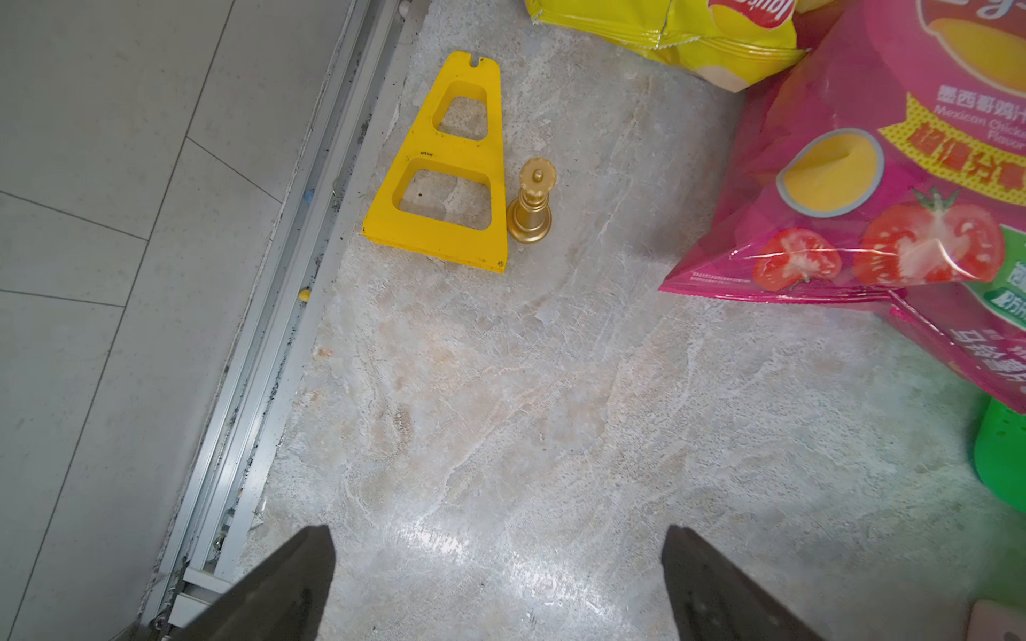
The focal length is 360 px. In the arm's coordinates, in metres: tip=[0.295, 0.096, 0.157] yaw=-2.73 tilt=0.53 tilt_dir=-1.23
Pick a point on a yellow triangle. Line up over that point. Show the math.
Yellow triangle: pixel (450, 148)
Going straight down, the gripper lands at: (491, 426)
Error right in the picture ≈ -0.027 m
Error up in the picture ≈ 0.172 m
Picture right, in the arm's axes = (cos(yaw), sin(yaw)) = (cos(-2.73), sin(-2.73)) = (-0.916, -0.400)
Picture up, in the arm's axes = (-sin(yaw), cos(yaw)) = (0.400, -0.916)
Move = error right × picture right + error up × picture up = -0.027 × (-0.916, -0.400) + 0.172 × (0.400, -0.916) = (0.094, -0.147) m
Goal = tip + move = (0.295, 0.096) + (0.094, -0.147) = (0.389, -0.051) m
Distance to move = √(0.094² + (-0.147)²) = 0.174 m
Lined up before moving (within 0.02 m)? 0.174 ≥ 0.02, so no
